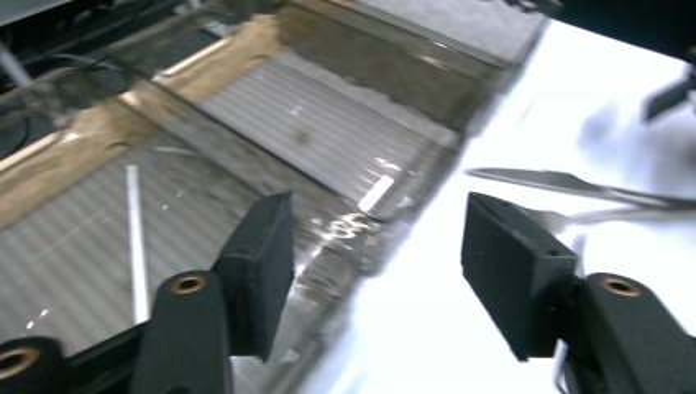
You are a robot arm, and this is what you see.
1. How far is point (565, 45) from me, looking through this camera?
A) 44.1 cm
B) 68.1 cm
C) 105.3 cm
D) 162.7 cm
A)
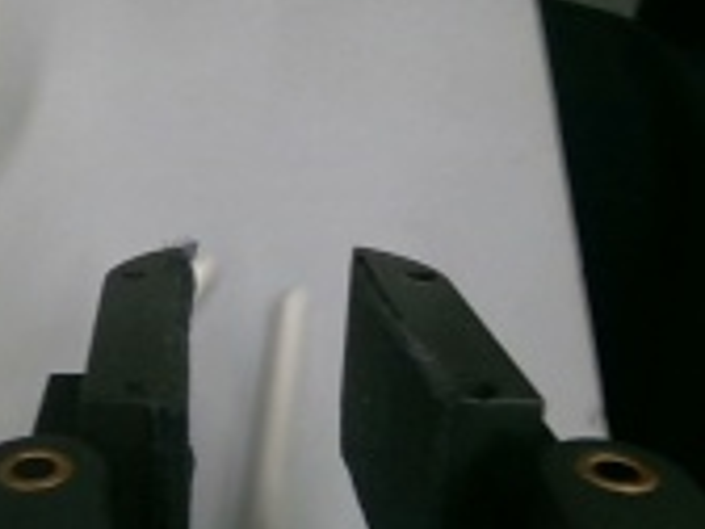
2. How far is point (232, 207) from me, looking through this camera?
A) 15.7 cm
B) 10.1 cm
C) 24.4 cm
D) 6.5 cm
A)
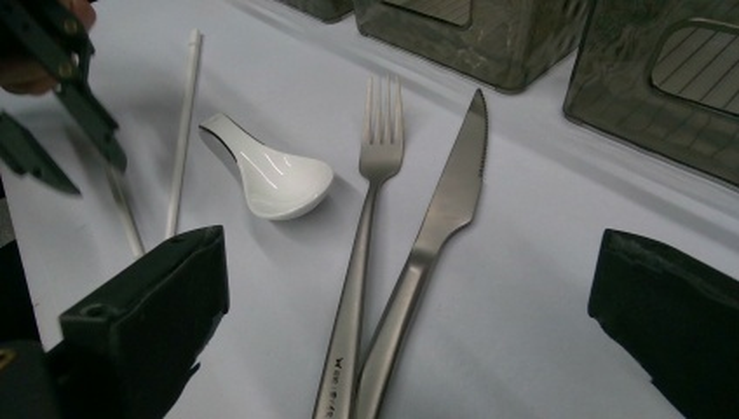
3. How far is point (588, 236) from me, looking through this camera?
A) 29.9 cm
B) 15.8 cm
B)
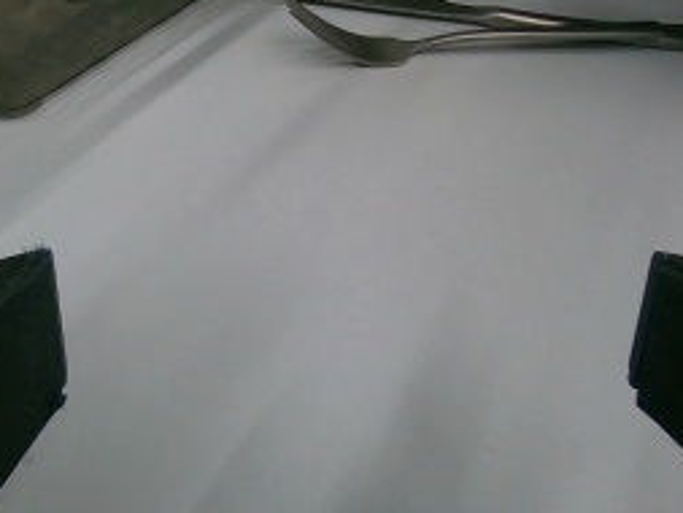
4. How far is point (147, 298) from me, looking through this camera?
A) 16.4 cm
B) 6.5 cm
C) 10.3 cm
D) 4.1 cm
A)
